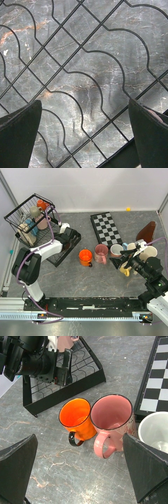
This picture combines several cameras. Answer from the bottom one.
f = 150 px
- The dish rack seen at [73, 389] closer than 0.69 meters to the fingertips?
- yes
